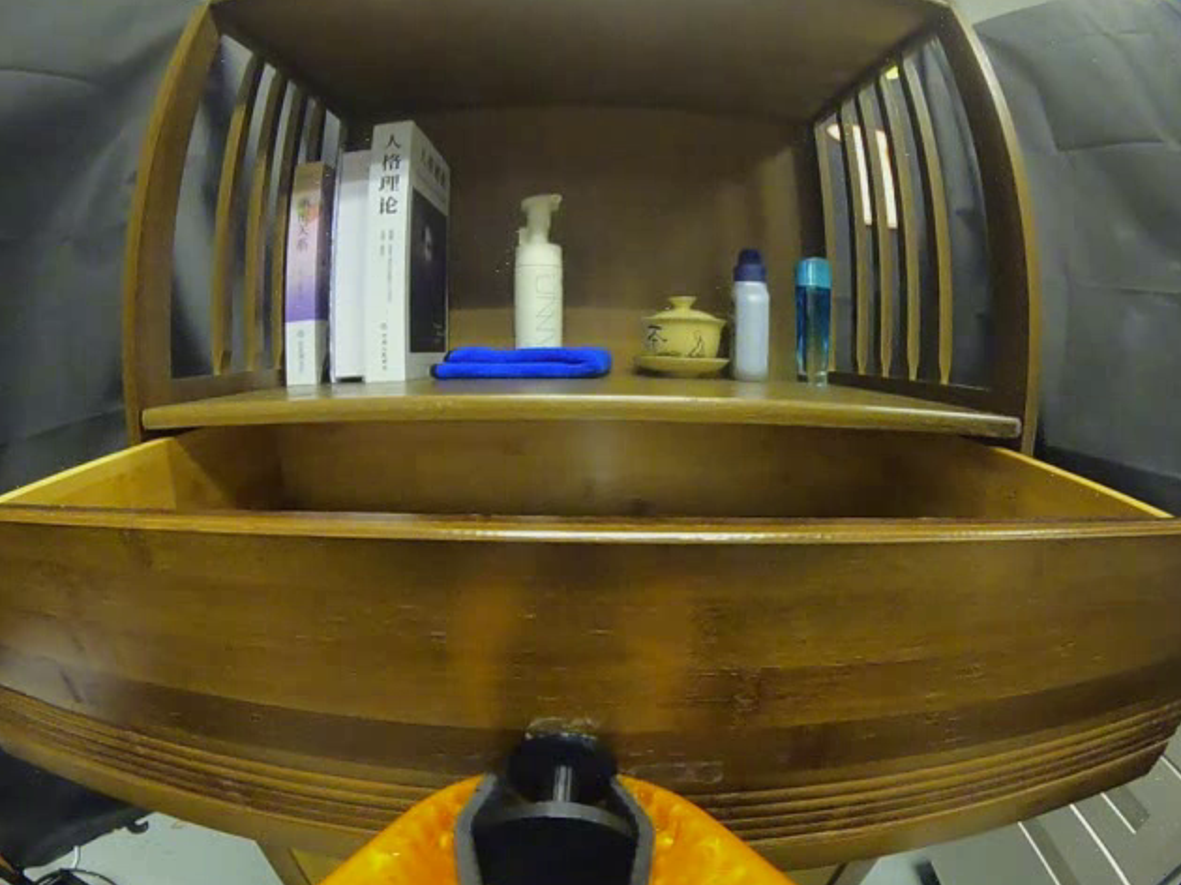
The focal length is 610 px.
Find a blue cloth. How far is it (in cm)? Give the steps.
Pixel: (473, 362)
Opposite edges: (439, 362), (610, 362)
Span in the image = 610 - 439 = 171 px
Real span ≈ 14.3 cm
Distance from the camera = focal length * real span / span in the image = 610 * 14.3 / 171 = 51.0 cm
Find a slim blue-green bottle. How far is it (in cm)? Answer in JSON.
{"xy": [814, 291], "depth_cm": 51.4}
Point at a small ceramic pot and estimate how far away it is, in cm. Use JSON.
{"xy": [681, 329], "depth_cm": 50.9}
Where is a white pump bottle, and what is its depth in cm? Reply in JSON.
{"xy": [540, 254], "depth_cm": 50.0}
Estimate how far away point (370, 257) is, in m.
0.439
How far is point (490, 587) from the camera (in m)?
0.135
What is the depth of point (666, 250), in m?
0.586
